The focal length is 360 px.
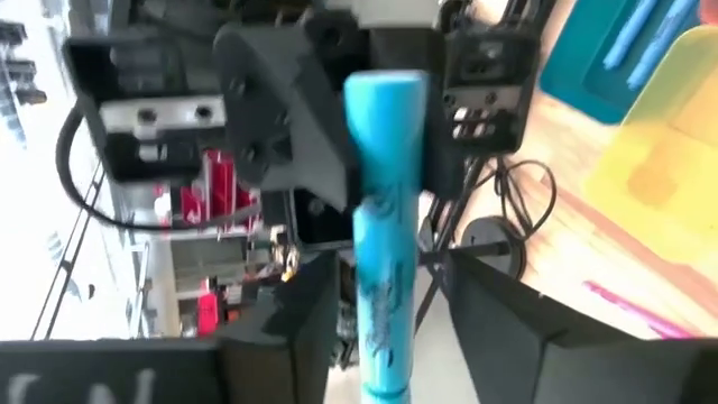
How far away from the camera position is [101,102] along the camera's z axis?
0.425 feet

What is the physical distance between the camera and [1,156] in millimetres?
3366

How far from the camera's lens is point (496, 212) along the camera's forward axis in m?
0.619

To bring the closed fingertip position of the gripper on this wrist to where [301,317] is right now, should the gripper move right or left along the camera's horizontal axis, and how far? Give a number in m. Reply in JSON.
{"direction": "left", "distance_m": 0.021}

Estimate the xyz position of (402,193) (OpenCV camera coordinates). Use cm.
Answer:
(0.9, -0.3, 8.3)

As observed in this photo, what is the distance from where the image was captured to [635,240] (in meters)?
0.424

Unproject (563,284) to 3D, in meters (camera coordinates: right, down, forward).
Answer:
(0.287, 0.112, 0.513)

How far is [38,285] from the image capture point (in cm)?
338.5

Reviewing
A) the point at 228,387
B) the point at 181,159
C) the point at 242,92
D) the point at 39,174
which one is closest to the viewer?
the point at 228,387

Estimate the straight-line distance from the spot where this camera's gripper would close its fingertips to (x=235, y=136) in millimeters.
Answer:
73

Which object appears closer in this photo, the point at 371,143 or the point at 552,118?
the point at 371,143

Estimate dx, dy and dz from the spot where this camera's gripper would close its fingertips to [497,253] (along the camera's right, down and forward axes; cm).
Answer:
(20.6, 5.7, 46.8)

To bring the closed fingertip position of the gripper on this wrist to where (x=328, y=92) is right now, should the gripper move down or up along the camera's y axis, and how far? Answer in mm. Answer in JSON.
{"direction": "up", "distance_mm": 48}

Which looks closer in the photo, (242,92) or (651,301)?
(242,92)

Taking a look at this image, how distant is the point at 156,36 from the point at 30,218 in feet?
15.045

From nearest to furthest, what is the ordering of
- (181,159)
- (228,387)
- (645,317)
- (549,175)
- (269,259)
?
(228,387), (181,159), (645,317), (549,175), (269,259)

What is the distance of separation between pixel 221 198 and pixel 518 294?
5.228 m

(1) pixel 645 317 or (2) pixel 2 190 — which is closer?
(1) pixel 645 317

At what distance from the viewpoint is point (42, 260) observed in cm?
346.0

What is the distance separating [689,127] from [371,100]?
452 millimetres

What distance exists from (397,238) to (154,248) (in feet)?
18.045

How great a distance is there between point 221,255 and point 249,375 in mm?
5439

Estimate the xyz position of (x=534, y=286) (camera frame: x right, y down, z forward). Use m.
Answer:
(0.266, 0.125, 0.558)

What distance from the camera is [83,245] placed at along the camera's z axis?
13.021ft

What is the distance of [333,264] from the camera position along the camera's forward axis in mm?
94

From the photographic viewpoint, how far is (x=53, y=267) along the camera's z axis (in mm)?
3523
